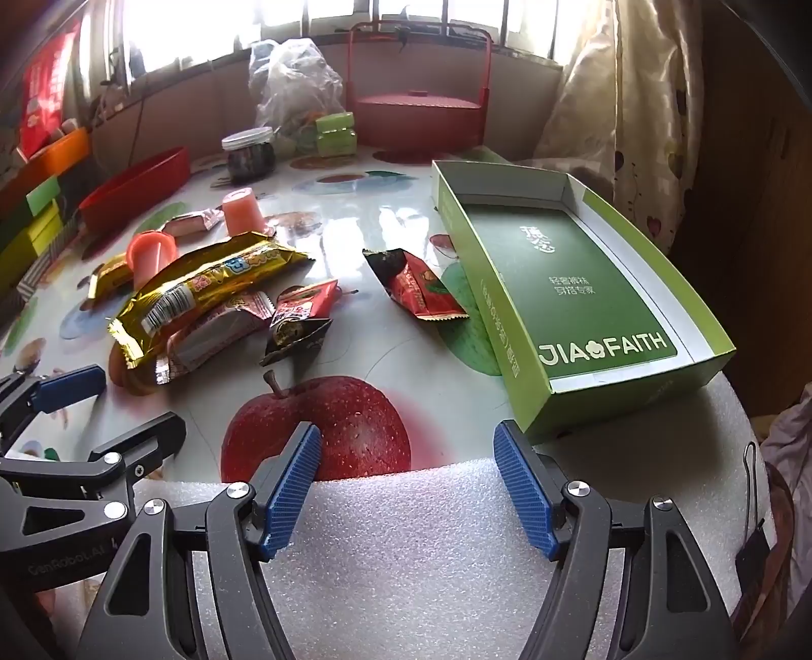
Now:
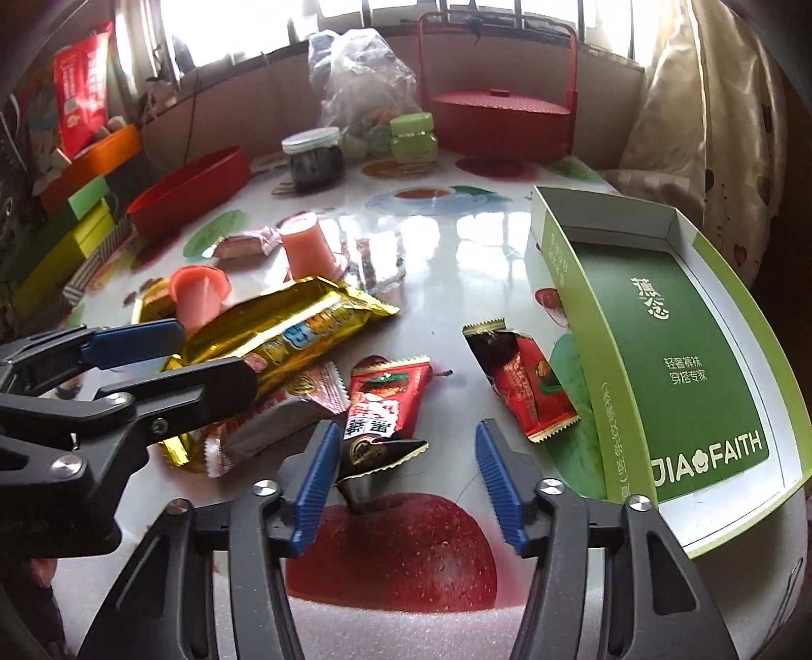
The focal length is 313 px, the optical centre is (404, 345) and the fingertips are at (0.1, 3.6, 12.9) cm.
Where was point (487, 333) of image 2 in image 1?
[382, 252]
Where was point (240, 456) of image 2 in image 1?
[186, 367]
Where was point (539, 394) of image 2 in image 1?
[426, 290]
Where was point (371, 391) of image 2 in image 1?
[292, 303]
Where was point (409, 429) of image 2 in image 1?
[320, 315]
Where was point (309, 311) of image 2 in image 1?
[244, 251]
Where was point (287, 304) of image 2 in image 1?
[226, 251]
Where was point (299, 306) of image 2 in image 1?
[235, 250]
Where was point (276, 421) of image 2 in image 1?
[217, 331]
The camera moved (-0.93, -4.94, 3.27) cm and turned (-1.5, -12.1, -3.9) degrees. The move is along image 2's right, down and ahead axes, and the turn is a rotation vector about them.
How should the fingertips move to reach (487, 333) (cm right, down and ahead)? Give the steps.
In image 1: (382, 252)
Lens distortion: small
Corrected for the turn = (382, 252) rotated by (1.5, 12.1, 3.9) degrees = (455, 243)
Disparity in y = 243 - 333 = -90 px
Pixels from centre = 243 - 345 = -102 px
Depth = (focal length · move down - pixels from centre · move ahead) / disparity = (313 · (-4.94) - (-102) · 3.27) / (-90) = (-1546.22 - (-333.54)) / (-90) = -1212.68 / (-90) = 13.5 cm
Right of the camera = (x - centre x) · depth / focal length = (487 - 404) · 13.5 / 313 = 3.6 cm
Down from the camera = (y - centre y) · depth / focal length = (333 - 345) · 13.5 / 313 = -0.5 cm
Offset = (right, down, depth) - fingertips = (3.6, -0.5, 13.5) - (0.1, 3.6, 12.9) = (3.5, -4.1, 0.6) cm
Would closing now pinch that exact spot? no
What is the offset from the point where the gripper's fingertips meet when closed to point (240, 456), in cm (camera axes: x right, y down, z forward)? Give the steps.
In image 1: (186, 367)
Lens distortion: too large to triangulate
Depth ≈ 12.0 cm
Right of the camera ≈ -7.4 cm
Down from the camera ≈ 5.0 cm
Offset = (right, down, depth) - fingertips = (-7.4, 5.0, 12.0) - (0.1, 3.6, 12.9) = (-7.5, 1.4, -0.9) cm
Would closing now pinch that exact spot? no
